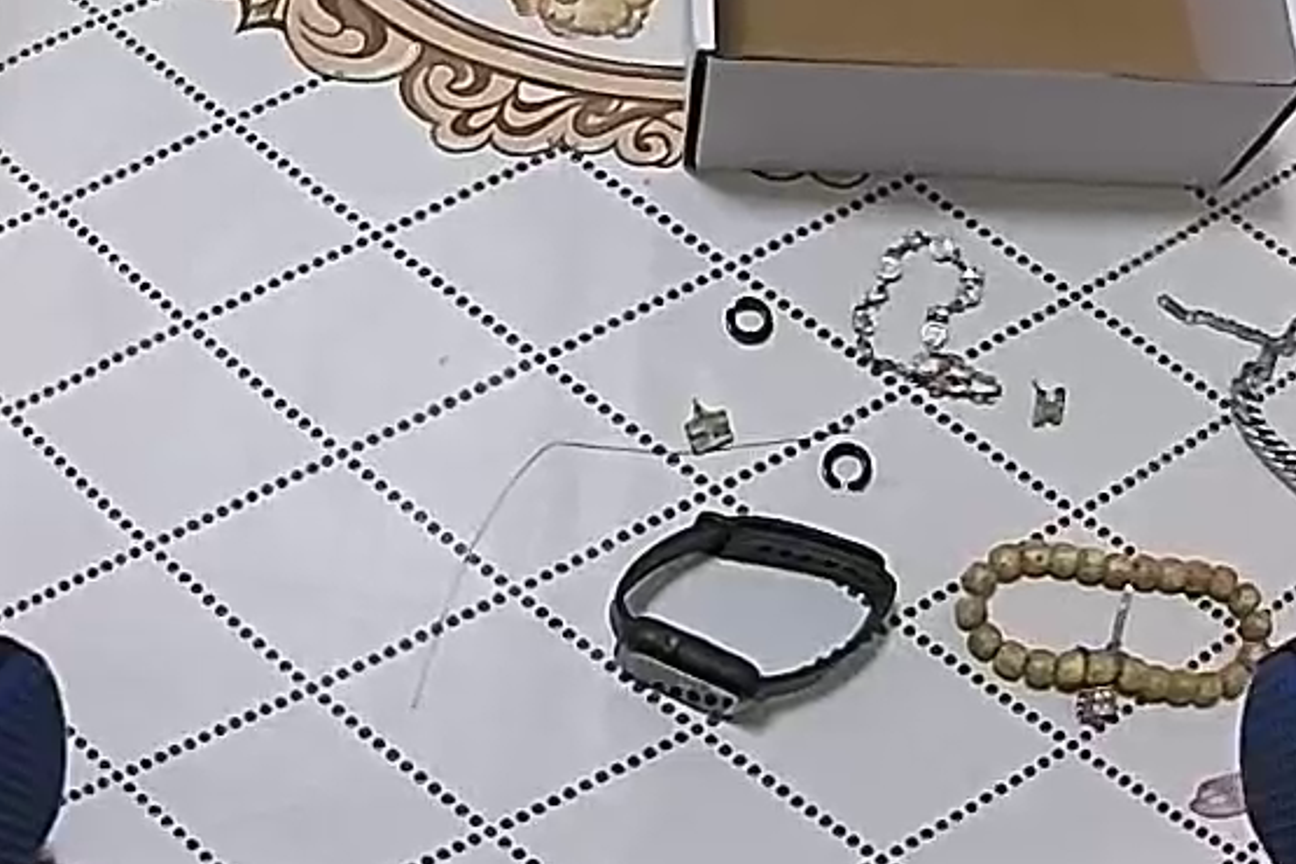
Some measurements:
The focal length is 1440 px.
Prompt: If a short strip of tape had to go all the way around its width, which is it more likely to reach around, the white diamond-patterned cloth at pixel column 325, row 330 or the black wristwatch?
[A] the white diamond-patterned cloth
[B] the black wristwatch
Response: B

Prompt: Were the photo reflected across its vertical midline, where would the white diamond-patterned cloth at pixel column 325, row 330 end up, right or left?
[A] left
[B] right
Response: B

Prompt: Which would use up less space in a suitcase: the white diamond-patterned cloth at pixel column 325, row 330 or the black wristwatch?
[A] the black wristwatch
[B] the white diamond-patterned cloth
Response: A

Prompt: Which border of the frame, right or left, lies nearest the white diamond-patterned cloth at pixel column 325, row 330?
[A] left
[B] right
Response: A

